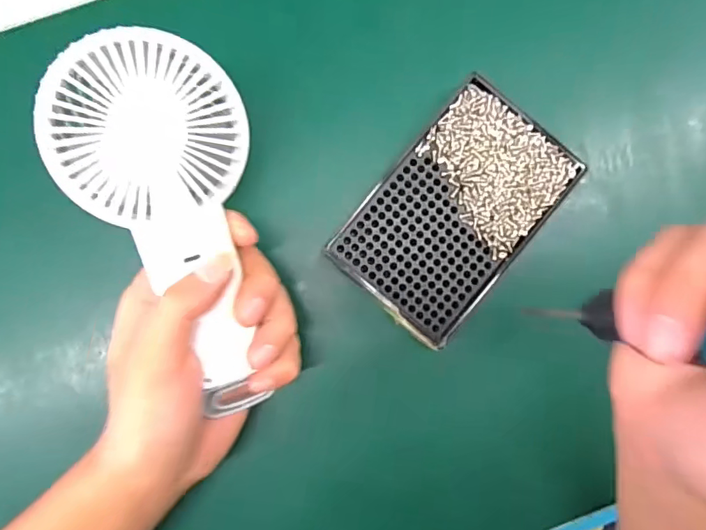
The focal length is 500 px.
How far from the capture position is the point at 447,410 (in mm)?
332

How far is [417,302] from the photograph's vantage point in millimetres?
292

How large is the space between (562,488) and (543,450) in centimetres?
2.4

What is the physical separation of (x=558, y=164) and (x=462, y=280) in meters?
0.087

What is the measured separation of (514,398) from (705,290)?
197 millimetres

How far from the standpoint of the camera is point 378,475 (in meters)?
0.328

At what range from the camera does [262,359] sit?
0.790ft

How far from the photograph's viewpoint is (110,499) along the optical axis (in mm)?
227

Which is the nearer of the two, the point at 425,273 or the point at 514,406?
the point at 425,273

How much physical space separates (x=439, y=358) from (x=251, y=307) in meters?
0.151

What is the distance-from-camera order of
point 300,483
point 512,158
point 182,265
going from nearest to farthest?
point 182,265
point 512,158
point 300,483

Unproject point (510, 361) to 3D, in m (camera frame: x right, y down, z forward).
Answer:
(0.104, 0.064, 0.330)

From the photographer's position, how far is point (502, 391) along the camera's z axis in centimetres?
33.0

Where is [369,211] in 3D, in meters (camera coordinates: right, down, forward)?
(0.010, -0.032, 0.293)

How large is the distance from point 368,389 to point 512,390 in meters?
0.095

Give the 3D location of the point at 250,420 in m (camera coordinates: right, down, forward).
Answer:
(-0.063, 0.096, 0.310)

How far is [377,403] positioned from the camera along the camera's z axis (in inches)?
13.10

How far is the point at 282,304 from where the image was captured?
25.0cm

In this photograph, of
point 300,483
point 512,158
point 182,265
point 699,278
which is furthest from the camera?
point 300,483

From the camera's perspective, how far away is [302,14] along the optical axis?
0.319 metres

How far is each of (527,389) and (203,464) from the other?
0.670 ft

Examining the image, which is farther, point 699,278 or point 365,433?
point 365,433
